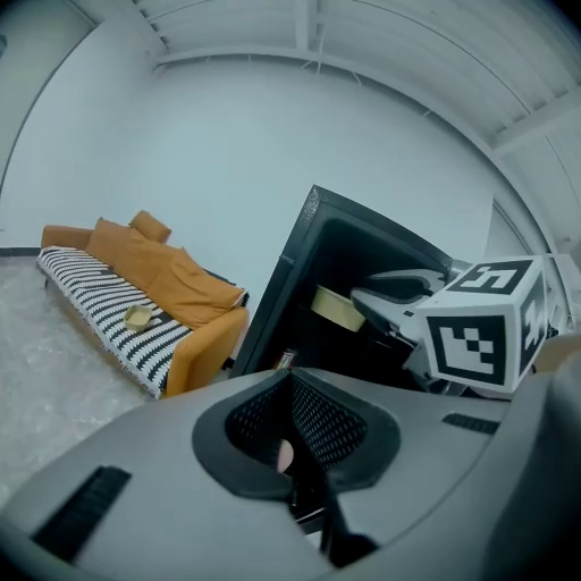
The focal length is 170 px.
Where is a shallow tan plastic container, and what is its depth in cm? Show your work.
Position in the image: (337, 309)
Endpoints: (314, 297), (364, 322)
Apparent span = √((364 - 314)² + (322 - 297)²) = 56 px
Actual span ≈ 10.2 cm
Distance from the camera = focal length × actual span / apparent span = 170 × 10.2 / 56 = 31.0 cm
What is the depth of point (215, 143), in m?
1.028
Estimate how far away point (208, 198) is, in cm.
109.3
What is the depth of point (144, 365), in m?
0.546
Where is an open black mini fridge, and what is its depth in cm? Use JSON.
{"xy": [285, 296], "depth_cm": 23.1}
